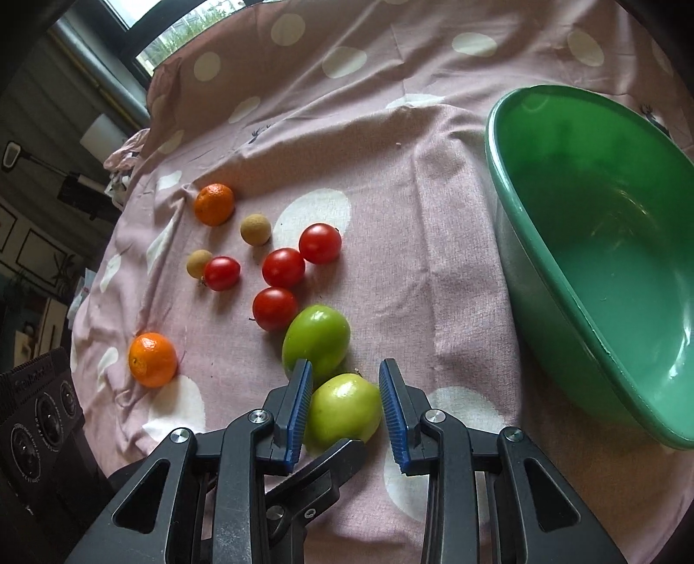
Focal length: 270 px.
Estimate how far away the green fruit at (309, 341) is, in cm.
13.7
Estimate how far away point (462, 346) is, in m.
0.110
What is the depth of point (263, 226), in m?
0.200
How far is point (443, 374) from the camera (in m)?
0.115
